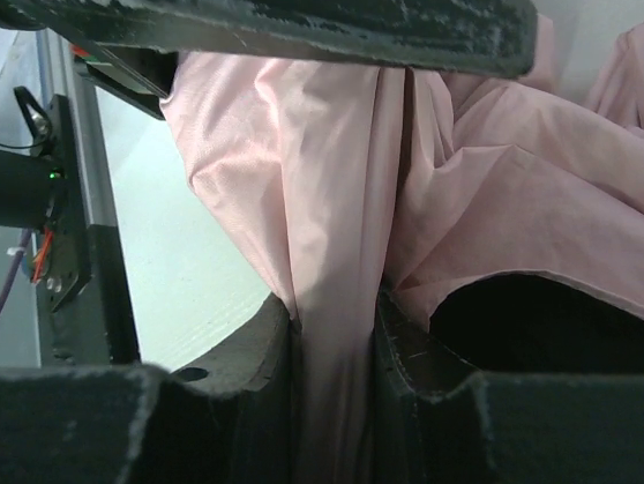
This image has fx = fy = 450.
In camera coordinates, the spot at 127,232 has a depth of 0.331 m.
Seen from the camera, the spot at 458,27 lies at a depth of 0.065 m.
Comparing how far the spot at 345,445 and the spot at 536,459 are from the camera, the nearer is the spot at 536,459.
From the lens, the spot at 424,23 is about 0.065 m away.
